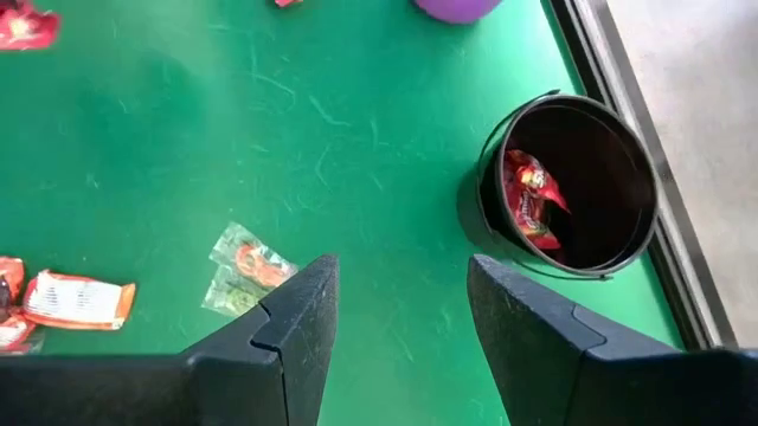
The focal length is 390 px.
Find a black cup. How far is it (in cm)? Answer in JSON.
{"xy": [569, 189], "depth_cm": 39.0}
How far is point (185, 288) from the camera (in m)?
0.33
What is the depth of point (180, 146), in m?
0.35
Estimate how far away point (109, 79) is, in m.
0.35
